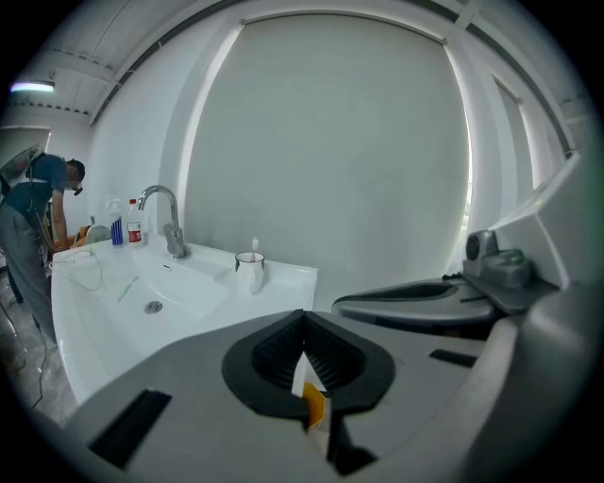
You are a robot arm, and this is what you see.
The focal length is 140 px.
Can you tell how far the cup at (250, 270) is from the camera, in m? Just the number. 0.330
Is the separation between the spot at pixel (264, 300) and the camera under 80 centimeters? Yep.
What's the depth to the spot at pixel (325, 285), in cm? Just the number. 65.3
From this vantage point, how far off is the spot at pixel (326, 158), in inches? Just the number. 21.6
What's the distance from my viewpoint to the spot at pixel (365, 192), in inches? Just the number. 22.1
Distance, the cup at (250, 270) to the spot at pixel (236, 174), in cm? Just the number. 50.0
